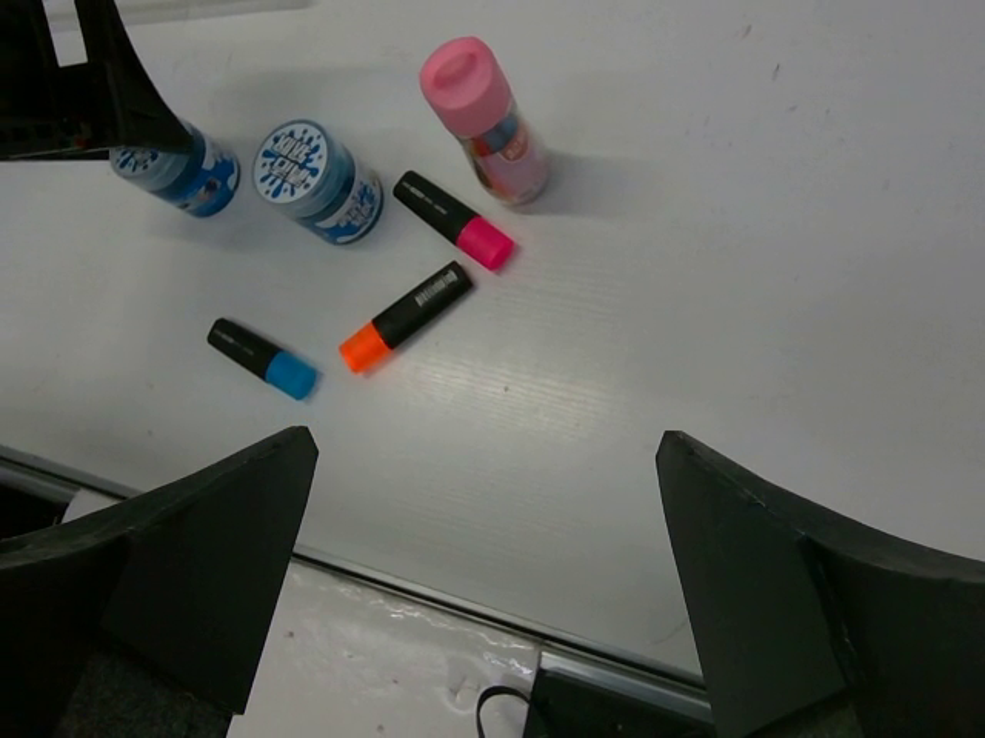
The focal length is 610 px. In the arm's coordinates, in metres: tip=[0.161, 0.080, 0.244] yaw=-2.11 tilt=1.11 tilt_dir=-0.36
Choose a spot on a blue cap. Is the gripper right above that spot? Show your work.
Blue cap: pixel (296, 377)
Spot straight below the gripper: (625, 472)
Error right in the picture ≈ -0.232 m
Error up in the picture ≈ 0.068 m
Picture right, in the arm's axes = (cos(yaw), sin(yaw)) = (cos(-2.11), sin(-2.11)) = (-0.513, -0.858)
Picture up, in the arm's axes = (-sin(yaw), cos(yaw)) = (0.858, -0.513)
Move = error right · picture right + error up · picture up = -0.232 · (-0.513, -0.858) + 0.068 · (0.858, -0.513) = (0.177, 0.164) m
Target = tip + move = (0.161, 0.080) + (0.177, 0.164) = (0.338, 0.244) m
Distance to move = √(0.177² + 0.164²) = 0.241 m
Lined up (within 0.02 m)? 0.241 ≥ 0.02, so no
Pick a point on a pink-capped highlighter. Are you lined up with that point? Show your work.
Pink-capped highlighter: pixel (450, 216)
Spot straight below the gripper: (625, 472)
Error right in the picture ≈ -0.111 m
Error up in the picture ≈ 0.175 m
Picture right, in the arm's axes = (cos(yaw), sin(yaw)) = (cos(-2.11), sin(-2.11)) = (-0.513, -0.858)
Picture up, in the arm's axes = (-sin(yaw), cos(yaw)) = (0.858, -0.513)
Move = error right · picture right + error up · picture up = -0.111 · (-0.513, -0.858) + 0.175 · (0.858, -0.513) = (0.207, 0.005) m
Target = tip + move = (0.161, 0.080) + (0.207, 0.005) = (0.368, 0.085) m
Distance to move = √(0.207² + 0.005²) = 0.207 m
Lined up (within 0.02 m)? 0.207 ≥ 0.02, so no
